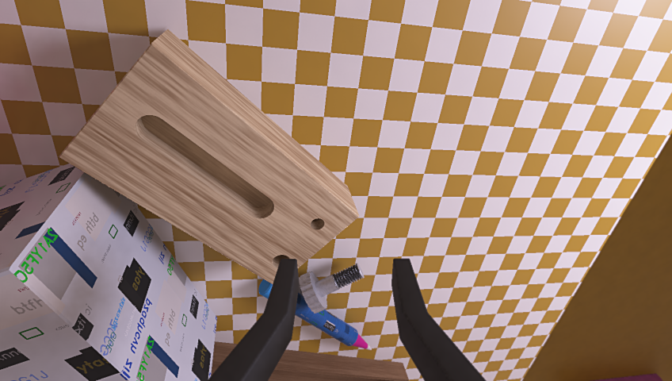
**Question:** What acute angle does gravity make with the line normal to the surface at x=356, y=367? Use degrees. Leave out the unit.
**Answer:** 90

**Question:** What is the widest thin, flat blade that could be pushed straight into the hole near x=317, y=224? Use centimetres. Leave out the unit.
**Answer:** 0.8

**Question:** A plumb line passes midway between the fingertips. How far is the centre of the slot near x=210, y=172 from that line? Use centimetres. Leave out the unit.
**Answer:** 5.7

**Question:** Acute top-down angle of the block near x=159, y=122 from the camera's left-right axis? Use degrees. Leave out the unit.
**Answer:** 47

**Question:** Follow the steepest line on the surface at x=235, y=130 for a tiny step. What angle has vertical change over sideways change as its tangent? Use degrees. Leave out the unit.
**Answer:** 0

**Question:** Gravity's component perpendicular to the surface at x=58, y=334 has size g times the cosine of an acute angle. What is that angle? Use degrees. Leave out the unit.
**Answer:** 0

